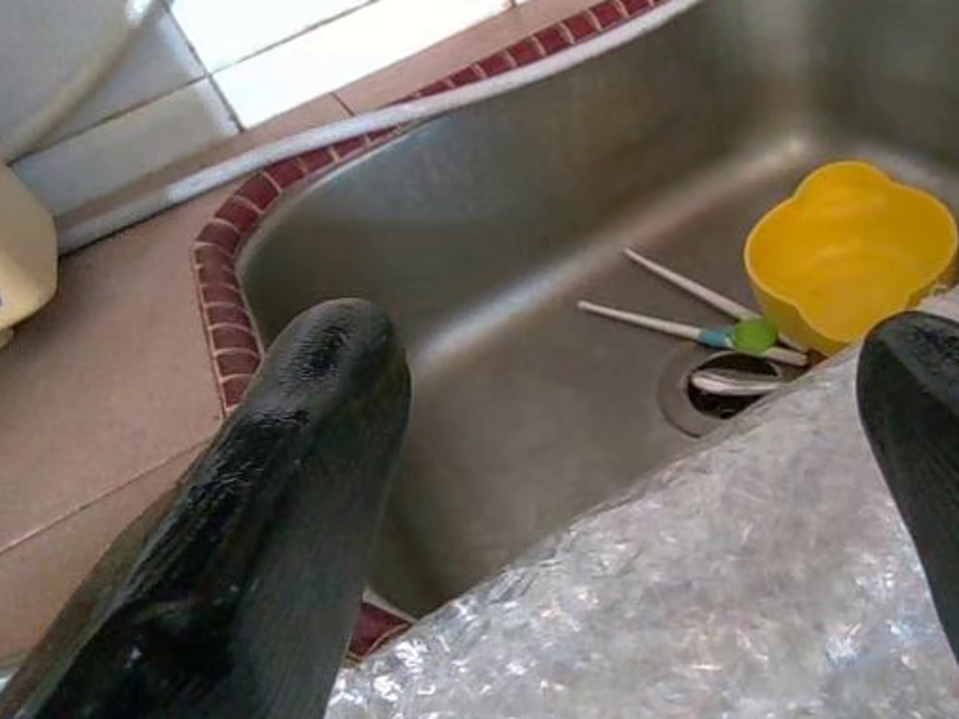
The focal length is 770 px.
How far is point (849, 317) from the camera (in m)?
0.38
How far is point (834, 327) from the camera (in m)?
0.38
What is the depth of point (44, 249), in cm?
32.7
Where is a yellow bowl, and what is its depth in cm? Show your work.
Position in the image: (859, 247)
Endpoints: (758, 303), (931, 197)
Apparent size = √((931 − 758)² + (303 − 197)²) = 203 px
True size ≈ 11.3 cm
Distance from the camera = focal length × true size / apparent size = 770 × 11.3 / 203 = 42.9 cm
